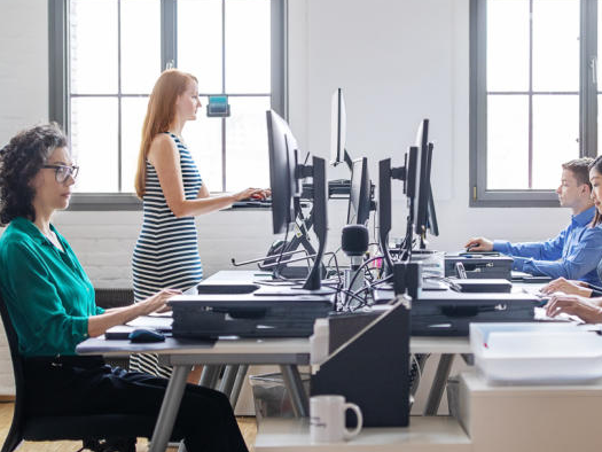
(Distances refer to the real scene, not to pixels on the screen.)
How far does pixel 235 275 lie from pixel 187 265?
0.87ft

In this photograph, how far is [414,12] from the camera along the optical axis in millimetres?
5153

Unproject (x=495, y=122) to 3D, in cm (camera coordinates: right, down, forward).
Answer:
(108, -58, 529)

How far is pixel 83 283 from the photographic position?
2.74m

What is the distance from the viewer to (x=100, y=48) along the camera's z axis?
5.49 metres

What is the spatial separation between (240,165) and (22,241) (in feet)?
9.78

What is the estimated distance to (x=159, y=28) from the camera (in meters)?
5.47

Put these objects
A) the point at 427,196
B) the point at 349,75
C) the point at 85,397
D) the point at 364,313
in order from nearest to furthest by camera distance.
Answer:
the point at 364,313 < the point at 85,397 < the point at 427,196 < the point at 349,75

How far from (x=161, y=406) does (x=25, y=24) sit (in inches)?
138

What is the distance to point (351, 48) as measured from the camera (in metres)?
5.15

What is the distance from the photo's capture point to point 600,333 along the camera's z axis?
2.36 meters

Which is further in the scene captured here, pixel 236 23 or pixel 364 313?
pixel 236 23

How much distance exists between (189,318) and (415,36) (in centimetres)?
332

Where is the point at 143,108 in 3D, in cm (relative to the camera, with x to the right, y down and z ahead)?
(-88, -66, 549)

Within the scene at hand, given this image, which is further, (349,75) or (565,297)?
(349,75)

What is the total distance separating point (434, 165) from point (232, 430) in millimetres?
2937

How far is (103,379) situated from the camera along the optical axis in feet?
8.16

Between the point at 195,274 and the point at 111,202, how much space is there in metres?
2.02

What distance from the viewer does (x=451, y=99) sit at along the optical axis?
5.14 metres

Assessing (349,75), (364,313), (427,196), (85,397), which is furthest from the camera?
(349,75)

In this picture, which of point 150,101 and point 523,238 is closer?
point 150,101

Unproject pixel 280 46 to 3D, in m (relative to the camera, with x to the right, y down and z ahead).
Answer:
(-0.11, -0.99, 5.34)

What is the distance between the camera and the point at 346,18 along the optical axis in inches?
203
